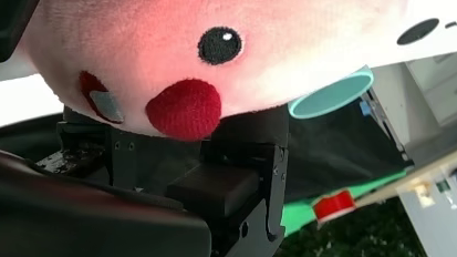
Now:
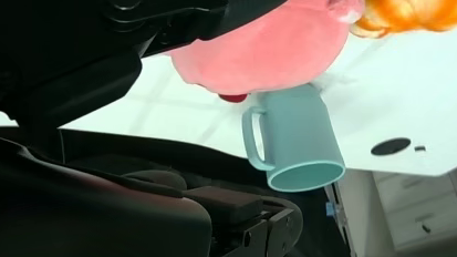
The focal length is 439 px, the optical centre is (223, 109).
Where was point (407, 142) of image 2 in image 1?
[435, 22]
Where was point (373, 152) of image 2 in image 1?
[399, 42]
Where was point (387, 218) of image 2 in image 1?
[426, 97]
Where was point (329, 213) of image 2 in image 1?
[365, 112]
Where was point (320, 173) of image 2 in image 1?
[346, 88]
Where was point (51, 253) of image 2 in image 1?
on the gripper
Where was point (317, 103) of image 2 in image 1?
hidden
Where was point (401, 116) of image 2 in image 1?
out of view
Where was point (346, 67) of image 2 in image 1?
out of view
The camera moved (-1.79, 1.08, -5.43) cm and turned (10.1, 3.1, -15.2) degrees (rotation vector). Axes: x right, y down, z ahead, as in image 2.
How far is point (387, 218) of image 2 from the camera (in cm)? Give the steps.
In image 1: (426, 97)
Lens distortion: small
Without the rotation = (426, 97) rotated by (-10.1, -3.1, 15.2) degrees = (388, 224)
Shift in y = 224 - 218 = 6 px, too small to triangulate
Depth by eye: about 208.1 cm
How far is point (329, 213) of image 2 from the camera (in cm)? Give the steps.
In image 1: (365, 112)
Lens distortion: small
Without the rotation = (365, 112) rotated by (-10.1, -3.1, 15.2) degrees = (326, 223)
Shift in y = 223 - 213 = 10 px
Pixels from centre = 223 - 109 = 114 px
Depth = (focal length * move down - pixels from centre * move ahead) / shift = (439 * 1.08 - 114 * (-5.43)) / 10 = (474.12 - (-619.02)) / 10 = 1093.14 / 10 = 109.3 cm
